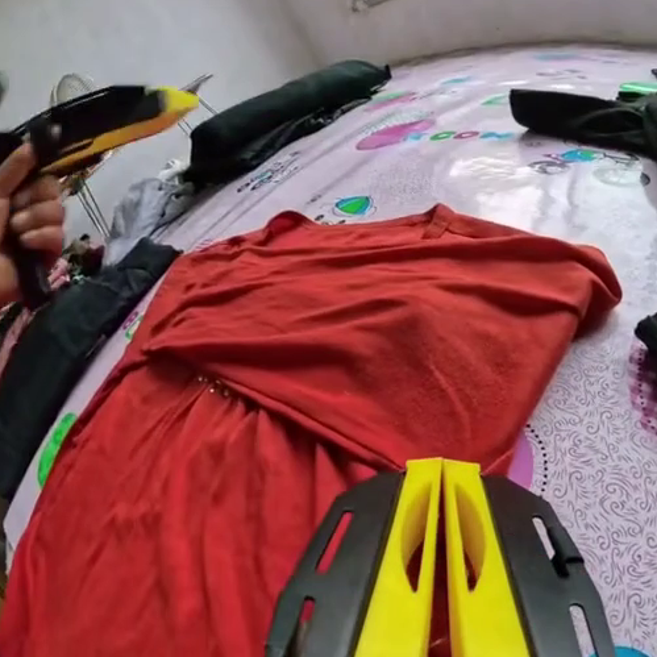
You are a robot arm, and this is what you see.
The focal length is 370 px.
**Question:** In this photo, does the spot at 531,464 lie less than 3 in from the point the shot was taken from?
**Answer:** No.

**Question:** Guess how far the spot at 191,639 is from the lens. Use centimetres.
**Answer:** 19.1 cm.

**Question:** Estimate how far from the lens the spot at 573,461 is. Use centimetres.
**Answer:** 15.6 cm.

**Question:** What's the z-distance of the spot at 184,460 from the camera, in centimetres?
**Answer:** 30.9 cm.

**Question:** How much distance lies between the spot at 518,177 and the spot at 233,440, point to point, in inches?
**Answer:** 16.3 in.

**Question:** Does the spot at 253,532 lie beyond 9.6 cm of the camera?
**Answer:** Yes.

